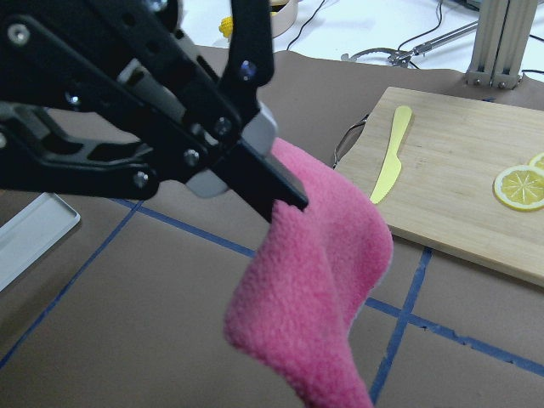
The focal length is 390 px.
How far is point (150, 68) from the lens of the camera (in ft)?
0.383

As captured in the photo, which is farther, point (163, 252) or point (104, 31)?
point (163, 252)

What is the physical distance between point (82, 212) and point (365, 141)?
0.435 meters

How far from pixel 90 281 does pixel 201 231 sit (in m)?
0.157

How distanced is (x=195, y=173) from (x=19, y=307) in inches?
19.71

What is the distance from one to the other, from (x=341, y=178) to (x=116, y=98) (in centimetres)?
11.9

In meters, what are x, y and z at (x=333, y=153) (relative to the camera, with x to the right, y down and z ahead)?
(0.086, -0.070, 0.558)

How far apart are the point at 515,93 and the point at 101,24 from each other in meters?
0.590

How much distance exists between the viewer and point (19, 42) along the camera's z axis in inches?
4.11

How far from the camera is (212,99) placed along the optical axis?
0.127 m

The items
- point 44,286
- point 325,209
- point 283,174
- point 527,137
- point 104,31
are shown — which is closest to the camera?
point 104,31

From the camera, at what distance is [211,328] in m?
0.435

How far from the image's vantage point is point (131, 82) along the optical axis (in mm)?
120

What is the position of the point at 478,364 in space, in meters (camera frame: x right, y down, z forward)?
(0.185, 0.146, 0.354)

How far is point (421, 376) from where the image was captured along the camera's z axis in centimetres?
35.9

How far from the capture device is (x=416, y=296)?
0.406 meters

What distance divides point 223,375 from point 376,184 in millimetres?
280

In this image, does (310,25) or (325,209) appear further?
(310,25)

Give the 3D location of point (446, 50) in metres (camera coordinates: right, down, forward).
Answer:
(0.348, -0.305, 0.788)

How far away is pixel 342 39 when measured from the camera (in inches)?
35.88

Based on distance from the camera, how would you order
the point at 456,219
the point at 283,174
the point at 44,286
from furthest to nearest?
the point at 44,286 > the point at 456,219 > the point at 283,174

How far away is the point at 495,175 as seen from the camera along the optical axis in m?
0.456

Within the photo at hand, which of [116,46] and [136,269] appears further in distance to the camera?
[136,269]
